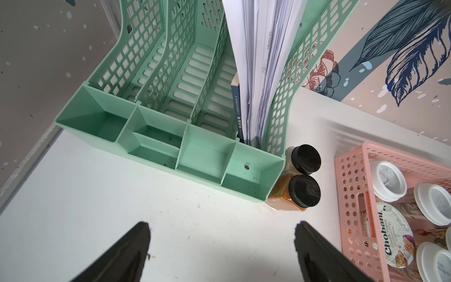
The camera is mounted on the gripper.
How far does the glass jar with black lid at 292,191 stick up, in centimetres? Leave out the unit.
10.5
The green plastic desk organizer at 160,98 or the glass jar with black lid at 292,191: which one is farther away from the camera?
green plastic desk organizer
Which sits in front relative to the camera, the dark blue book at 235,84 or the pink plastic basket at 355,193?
dark blue book
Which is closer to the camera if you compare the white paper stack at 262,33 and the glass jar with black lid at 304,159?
white paper stack
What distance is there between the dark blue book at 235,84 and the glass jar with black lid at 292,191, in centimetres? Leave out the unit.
16.3
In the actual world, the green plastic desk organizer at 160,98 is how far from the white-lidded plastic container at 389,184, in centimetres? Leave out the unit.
46.6
